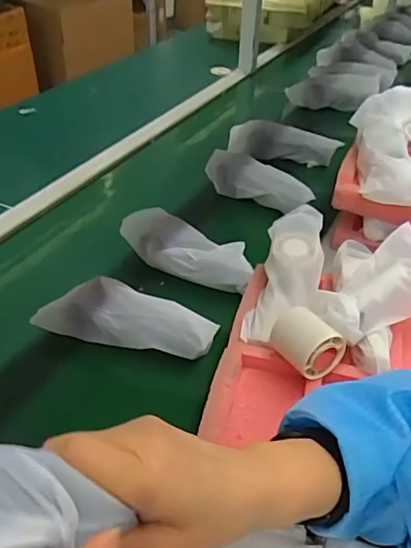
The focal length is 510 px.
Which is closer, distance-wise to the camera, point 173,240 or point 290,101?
point 173,240

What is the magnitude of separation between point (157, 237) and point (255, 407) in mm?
271

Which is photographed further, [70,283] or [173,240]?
[70,283]

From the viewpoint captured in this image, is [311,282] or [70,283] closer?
[311,282]

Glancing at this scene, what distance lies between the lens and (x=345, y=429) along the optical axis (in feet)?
1.080

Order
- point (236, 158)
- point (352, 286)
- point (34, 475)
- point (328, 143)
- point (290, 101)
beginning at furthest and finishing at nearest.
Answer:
point (290, 101), point (328, 143), point (236, 158), point (352, 286), point (34, 475)

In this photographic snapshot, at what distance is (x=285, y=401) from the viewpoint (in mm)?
497

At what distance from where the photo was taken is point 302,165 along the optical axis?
0.955 metres

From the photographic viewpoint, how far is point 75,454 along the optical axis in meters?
0.230

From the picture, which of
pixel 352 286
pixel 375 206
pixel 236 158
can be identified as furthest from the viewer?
pixel 236 158

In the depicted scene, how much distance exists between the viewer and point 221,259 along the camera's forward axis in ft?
2.046

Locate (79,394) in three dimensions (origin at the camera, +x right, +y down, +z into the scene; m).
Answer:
(-0.144, 0.140, 0.571)

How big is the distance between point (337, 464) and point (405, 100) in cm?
65.5

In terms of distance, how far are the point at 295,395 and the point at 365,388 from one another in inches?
6.01

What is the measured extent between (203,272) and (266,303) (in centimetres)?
10.8

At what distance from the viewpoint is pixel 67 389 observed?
1.862 ft

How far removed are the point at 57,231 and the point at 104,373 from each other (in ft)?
1.158

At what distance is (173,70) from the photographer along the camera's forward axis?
53.46 inches

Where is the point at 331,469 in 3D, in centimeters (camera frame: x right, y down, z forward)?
(8.0, 12.4, 30.6)

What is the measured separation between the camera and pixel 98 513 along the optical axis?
0.712ft

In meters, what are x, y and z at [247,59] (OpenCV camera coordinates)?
(0.121, -0.583, 1.521)

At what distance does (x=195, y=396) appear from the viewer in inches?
22.96

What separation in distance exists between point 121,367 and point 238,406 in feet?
0.524
